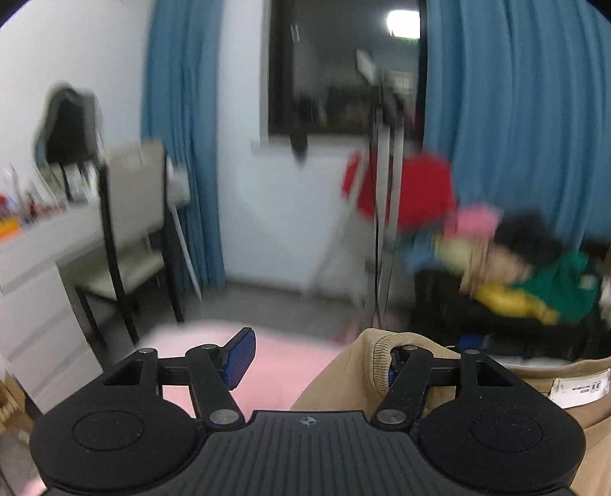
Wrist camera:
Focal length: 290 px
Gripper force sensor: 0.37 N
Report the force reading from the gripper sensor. 0.37 N
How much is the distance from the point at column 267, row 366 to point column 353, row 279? 115.1 cm
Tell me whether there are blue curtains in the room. Yes, there are.
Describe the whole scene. A robot gripper is over a beige garment in a room with white walls and blue curtains on either side of a dark window. A chair stands by a white desk with drawers on the left, and a pile of colorful clothes or fabric sits on the right. A tripod-like stand is near the window.
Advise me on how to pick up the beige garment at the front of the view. Pinch a raised fold of the fabric gently and lift it slowly so it doesn't snag or stretch.
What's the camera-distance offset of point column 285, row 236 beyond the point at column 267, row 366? 112.7 cm
